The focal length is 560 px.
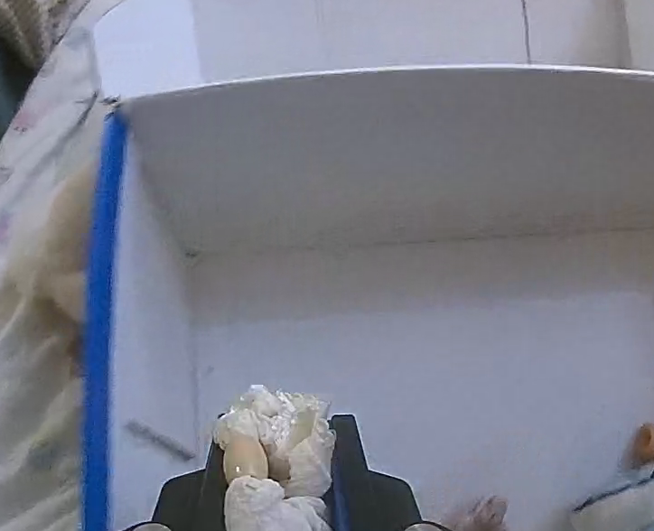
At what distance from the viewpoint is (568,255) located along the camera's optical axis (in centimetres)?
29.2

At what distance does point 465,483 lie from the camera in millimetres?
240

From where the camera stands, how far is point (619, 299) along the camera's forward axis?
0.279 metres

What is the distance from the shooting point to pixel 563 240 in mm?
296

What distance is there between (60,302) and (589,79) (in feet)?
0.933

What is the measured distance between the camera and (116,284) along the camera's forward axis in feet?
0.556

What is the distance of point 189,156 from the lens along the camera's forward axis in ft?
0.711

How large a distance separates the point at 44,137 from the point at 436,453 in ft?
1.234

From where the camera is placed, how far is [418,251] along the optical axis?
0.295m

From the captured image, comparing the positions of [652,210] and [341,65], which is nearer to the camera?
[652,210]

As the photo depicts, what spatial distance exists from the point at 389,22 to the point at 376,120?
0.218 m

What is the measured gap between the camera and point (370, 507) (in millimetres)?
87

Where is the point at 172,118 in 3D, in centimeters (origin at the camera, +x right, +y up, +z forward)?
(-5.7, 5.5, 19.6)

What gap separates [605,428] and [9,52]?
0.573 metres

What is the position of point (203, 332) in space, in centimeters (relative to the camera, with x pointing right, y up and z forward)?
(-6.3, -3.4, 27.9)

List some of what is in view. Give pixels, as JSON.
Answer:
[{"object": "lacy cream plush", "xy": [278, 482]}]

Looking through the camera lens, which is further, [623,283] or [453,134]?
[623,283]

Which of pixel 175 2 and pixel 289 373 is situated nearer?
pixel 289 373
